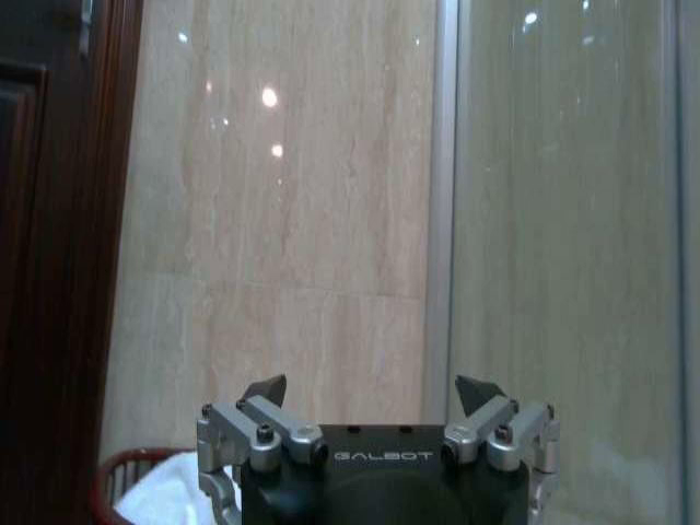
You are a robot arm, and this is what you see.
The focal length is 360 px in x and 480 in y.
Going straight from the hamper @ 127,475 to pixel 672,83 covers 685 millimetres.
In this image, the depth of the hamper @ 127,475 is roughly 484 millimetres.
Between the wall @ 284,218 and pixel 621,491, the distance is 479 millimetres.
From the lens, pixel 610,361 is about 302 millimetres away.
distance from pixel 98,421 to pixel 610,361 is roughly 624 millimetres
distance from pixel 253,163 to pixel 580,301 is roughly 470 millimetres
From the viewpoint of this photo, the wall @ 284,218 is 569 millimetres away.
